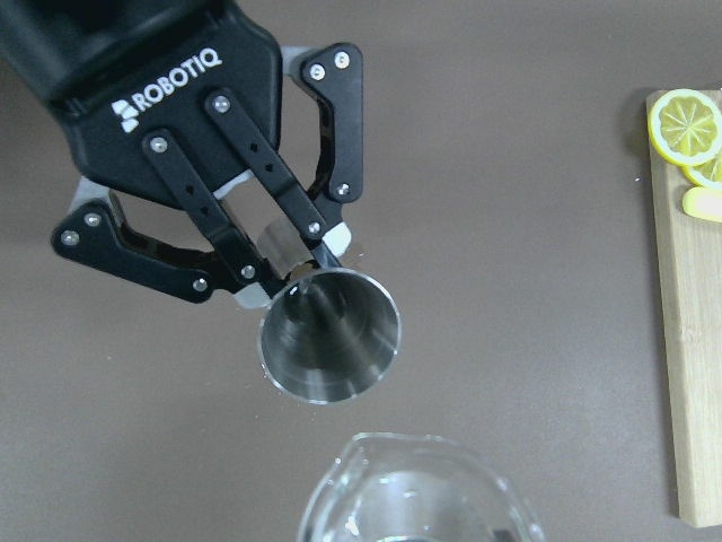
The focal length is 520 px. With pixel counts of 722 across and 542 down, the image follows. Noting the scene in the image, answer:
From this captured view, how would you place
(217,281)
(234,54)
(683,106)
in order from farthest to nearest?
(683,106) > (217,281) > (234,54)

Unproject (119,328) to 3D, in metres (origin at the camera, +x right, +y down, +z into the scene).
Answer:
(-0.159, 0.038, 0.342)

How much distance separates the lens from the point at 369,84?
37.2 centimetres

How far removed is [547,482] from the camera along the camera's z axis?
1.253ft

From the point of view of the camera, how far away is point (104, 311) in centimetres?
34.1

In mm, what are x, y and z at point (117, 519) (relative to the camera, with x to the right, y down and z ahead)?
(-159, 163, 338)

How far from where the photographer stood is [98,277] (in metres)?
0.34

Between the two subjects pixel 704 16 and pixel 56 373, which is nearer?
pixel 56 373

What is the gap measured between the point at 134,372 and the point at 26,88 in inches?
7.80

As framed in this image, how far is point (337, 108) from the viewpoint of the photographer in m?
0.18

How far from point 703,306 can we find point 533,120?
0.614 feet

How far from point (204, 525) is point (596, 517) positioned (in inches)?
11.08

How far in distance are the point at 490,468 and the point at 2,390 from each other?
1.084 ft

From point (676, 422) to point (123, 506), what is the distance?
15.77 inches

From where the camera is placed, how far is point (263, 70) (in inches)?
6.68

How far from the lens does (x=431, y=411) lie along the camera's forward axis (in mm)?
371

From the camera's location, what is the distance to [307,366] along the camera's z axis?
0.21 meters

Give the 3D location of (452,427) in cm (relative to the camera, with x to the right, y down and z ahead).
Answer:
(6.5, 11.3, 37.3)

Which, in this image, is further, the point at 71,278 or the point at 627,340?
the point at 627,340

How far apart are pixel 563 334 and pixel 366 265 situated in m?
0.16

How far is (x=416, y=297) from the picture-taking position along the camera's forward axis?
14.64 inches

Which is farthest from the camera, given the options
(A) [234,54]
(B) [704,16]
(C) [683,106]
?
(B) [704,16]
